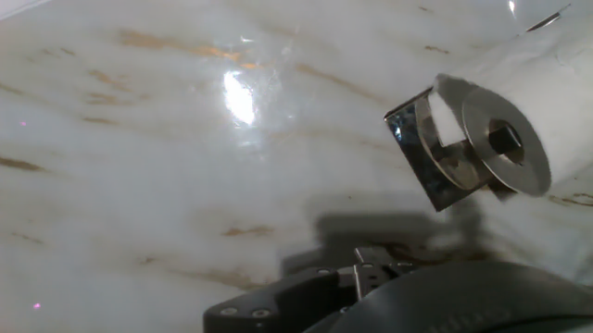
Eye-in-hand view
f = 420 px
What is the distance between the camera and the spot at (x=228, y=51)?
14.1 inches
What is the distance between the camera and the spot at (x=578, y=133)?
10.5 inches
What is the distance between the camera and the spot at (x=333, y=197)?
14.5 inches
What is the distance between the camera and the spot at (x=67, y=210)?
13.9 inches
